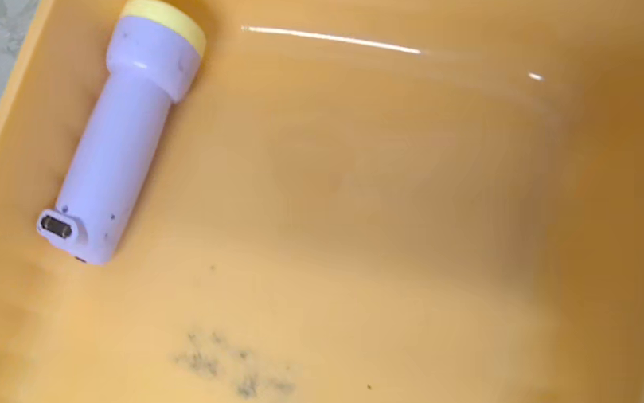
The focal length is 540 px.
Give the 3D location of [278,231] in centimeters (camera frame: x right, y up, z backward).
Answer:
(-2.3, -1.4, -26.7)

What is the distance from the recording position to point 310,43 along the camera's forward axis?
28.9 cm

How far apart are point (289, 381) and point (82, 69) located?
175 mm

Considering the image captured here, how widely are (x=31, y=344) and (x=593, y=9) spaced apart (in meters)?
0.278

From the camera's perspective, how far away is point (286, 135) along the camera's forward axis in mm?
281

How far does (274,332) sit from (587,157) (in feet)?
0.477

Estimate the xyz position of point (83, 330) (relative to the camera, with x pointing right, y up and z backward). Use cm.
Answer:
(-12.4, -6.3, -25.7)

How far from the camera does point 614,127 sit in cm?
25.5

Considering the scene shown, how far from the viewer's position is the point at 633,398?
0.178 metres

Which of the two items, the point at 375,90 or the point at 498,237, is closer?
the point at 498,237

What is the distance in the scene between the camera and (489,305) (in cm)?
25.1

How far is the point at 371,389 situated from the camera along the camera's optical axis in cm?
24.3

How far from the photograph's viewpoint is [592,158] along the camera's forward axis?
10.32 inches

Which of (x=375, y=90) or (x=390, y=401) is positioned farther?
(x=375, y=90)

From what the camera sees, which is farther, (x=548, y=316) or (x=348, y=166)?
(x=348, y=166)

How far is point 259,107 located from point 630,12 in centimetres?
14.6

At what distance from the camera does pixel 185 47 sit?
0.860ft

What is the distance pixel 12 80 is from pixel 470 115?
20.9 cm

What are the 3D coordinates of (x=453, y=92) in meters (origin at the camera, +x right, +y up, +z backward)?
(0.055, 0.044, -0.280)

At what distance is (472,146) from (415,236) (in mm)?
45

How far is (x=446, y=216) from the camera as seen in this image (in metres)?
0.264
